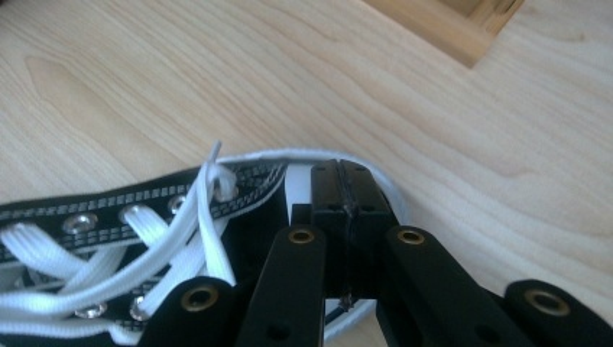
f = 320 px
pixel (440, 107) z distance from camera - 182 mm
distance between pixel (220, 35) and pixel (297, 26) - 49 mm
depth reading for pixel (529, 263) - 158 mm
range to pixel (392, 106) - 183 mm
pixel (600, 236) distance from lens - 161 mm
